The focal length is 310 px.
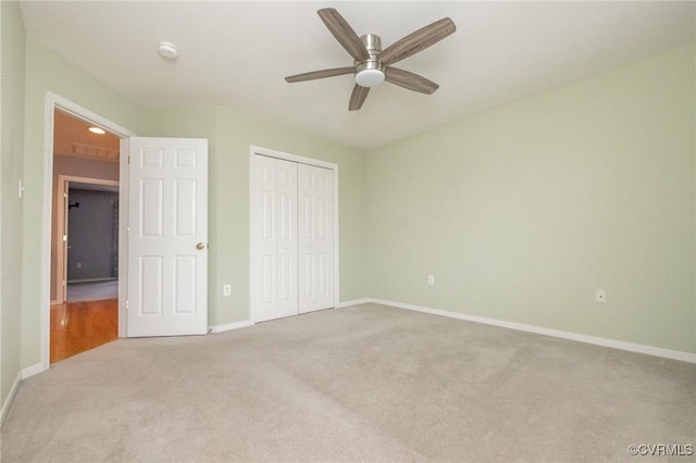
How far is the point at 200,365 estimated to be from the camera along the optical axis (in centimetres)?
239

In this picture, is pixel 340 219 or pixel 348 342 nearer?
pixel 348 342

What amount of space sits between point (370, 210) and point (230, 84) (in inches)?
110

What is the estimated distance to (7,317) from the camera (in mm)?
1852

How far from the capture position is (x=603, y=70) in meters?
2.79

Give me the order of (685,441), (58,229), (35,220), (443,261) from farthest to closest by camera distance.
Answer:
(58,229), (443,261), (35,220), (685,441)

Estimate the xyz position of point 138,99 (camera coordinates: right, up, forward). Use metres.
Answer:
(-2.23, 1.41, 3.28)

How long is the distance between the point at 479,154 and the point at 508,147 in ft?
1.10

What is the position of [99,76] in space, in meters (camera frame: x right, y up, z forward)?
(-2.27, 1.42, 2.82)

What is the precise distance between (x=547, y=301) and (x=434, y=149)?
227 centimetres

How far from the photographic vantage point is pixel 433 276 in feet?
13.7

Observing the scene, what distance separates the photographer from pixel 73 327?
3523mm

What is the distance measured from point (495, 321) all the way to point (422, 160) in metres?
2.27

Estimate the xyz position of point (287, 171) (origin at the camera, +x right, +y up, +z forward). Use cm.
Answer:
(-81, 81, 414)

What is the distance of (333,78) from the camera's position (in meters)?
2.87

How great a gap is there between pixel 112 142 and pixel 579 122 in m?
6.03

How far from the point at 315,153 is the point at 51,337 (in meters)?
3.61

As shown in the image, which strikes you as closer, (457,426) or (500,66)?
(457,426)

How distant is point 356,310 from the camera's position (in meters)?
4.38

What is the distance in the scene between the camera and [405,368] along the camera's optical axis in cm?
231

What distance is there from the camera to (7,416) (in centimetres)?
168

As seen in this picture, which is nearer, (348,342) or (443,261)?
(348,342)

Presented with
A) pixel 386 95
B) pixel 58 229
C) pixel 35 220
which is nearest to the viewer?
pixel 35 220
